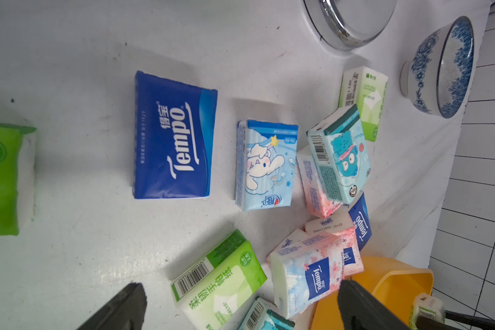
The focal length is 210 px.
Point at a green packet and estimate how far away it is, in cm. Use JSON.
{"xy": [214, 287], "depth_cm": 17.0}
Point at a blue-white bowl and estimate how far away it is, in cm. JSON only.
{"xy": [435, 76], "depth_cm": 25.4}
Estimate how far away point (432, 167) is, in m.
0.445
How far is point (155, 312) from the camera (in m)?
0.179
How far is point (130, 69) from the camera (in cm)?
13.9
